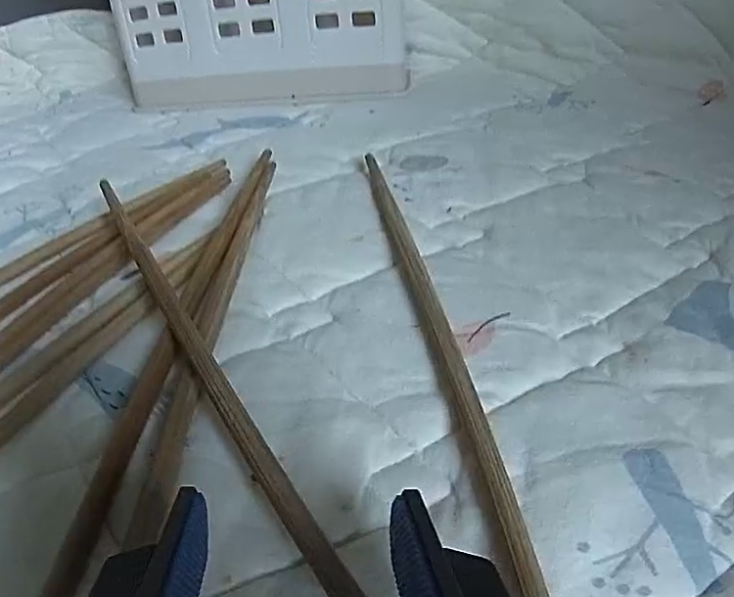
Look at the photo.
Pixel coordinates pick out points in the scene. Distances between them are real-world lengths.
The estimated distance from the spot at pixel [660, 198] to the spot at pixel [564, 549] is 191 mm.
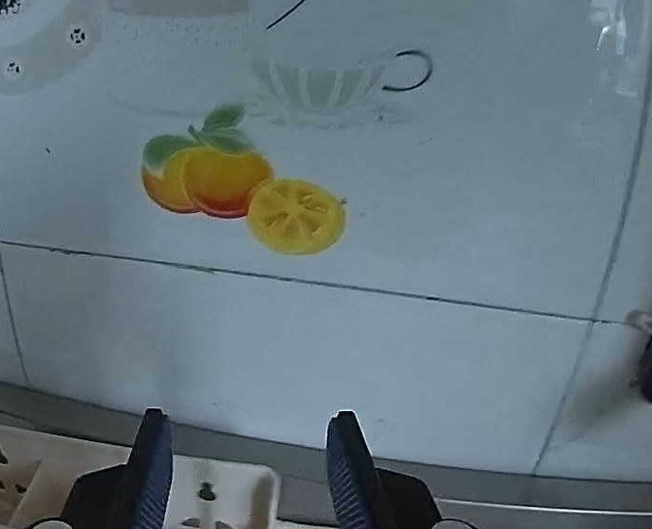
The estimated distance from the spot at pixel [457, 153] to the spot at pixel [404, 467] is 184 mm.
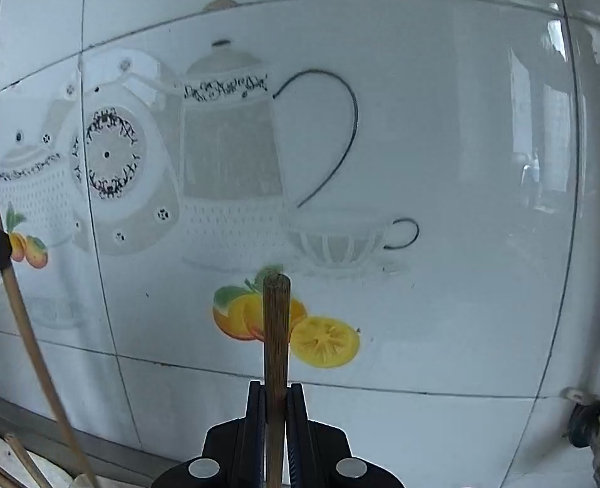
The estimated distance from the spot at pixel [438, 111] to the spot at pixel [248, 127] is 110 mm.
